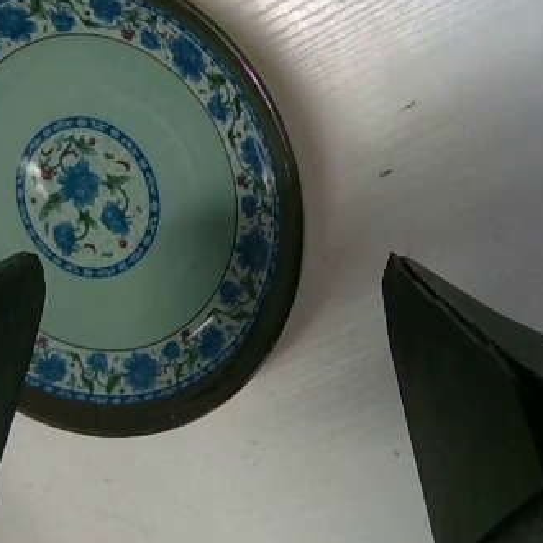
| end effector lateral offset to the teal plate located at (77,120) (inches) | left 1.8 |
| the teal plate located at (77,120) ahead of fingertips along the tool axis (inches) | 2.7 |
